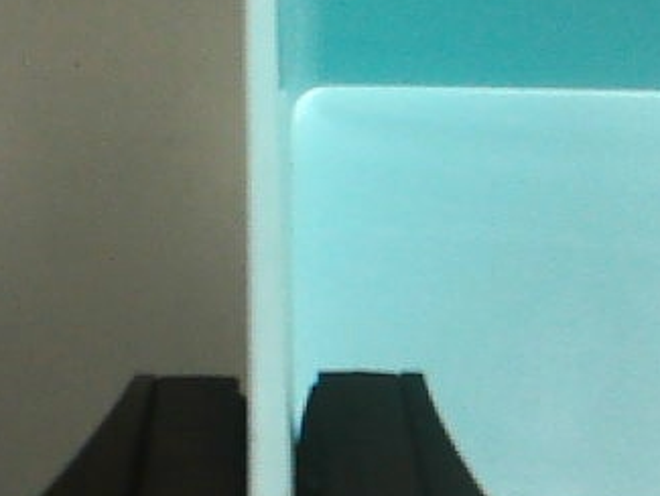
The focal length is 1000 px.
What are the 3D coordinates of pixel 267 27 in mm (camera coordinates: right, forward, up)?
(-8, 130, 29)

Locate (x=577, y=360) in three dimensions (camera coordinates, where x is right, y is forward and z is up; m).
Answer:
(0.050, 0.213, -0.023)

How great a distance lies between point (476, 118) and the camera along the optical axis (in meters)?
0.26

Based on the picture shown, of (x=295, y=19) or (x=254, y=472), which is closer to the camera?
(x=254, y=472)

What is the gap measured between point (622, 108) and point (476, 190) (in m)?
0.06

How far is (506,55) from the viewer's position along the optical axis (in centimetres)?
25.1

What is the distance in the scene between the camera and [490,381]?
0.21 m

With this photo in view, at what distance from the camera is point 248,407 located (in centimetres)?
10.2

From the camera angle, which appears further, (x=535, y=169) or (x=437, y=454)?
(x=535, y=169)

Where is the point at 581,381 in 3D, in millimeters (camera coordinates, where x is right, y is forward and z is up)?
(51, 212, -27)

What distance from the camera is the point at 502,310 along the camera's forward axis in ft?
0.70

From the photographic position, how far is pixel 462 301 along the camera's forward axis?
215 millimetres

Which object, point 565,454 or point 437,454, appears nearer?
point 437,454

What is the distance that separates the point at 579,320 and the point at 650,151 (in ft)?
0.18

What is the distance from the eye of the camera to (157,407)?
10.2 cm

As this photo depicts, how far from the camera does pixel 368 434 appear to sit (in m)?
0.10

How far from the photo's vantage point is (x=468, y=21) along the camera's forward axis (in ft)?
0.76

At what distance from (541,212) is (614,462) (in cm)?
5.4

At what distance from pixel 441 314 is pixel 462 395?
0.055ft

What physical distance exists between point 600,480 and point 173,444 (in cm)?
13.2

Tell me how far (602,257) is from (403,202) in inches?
1.78
